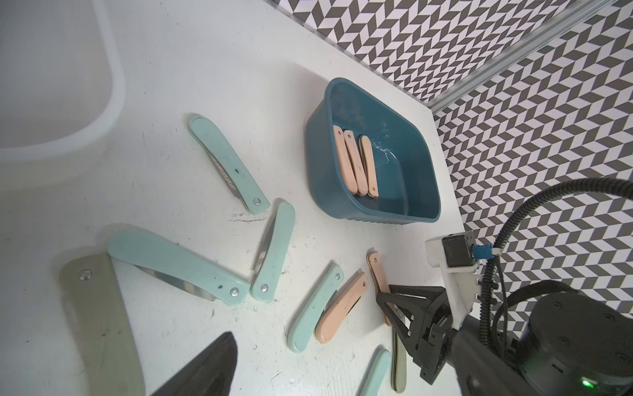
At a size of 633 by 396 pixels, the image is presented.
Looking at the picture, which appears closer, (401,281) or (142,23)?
(142,23)

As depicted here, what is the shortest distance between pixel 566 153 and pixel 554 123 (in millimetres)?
76

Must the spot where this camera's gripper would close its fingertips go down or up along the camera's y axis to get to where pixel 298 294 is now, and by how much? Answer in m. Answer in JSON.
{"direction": "down", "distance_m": 0.034}

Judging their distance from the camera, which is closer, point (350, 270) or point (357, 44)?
point (350, 270)

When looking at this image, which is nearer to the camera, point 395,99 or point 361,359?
point 361,359

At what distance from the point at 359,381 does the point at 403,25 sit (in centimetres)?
57.3

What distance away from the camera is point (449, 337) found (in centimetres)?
23.1

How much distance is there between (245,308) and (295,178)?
14.6 centimetres

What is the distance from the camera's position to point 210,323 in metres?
0.178

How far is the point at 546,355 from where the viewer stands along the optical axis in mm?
156

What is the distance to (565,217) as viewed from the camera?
0.548m

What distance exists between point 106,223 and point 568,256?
842 mm

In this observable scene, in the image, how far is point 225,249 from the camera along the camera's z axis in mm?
200

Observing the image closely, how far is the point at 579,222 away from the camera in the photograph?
531 mm

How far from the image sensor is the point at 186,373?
68mm

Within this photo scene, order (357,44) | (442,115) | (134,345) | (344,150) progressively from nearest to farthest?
(134,345)
(344,150)
(357,44)
(442,115)

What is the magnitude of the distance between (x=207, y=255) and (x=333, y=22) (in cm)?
42.3

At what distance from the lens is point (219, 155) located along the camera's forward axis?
0.208 m

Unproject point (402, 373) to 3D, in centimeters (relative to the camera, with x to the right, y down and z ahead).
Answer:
(9.2, 21.0, 30.7)

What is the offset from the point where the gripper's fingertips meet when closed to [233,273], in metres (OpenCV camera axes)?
(-0.091, 0.001, 0.101)

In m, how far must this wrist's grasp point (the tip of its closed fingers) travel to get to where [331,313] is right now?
0.170

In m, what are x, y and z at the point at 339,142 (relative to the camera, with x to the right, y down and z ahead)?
(0.008, -0.097, 0.333)

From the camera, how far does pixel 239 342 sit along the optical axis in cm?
18.9

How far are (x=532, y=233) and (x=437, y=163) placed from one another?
30.4 centimetres

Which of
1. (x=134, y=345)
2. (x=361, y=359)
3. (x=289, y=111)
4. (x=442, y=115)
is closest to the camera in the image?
(x=134, y=345)

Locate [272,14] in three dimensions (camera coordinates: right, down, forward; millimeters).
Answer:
(-90, -262, 313)

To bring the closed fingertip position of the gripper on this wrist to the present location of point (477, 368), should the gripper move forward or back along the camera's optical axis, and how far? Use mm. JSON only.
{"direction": "back", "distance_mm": 23}
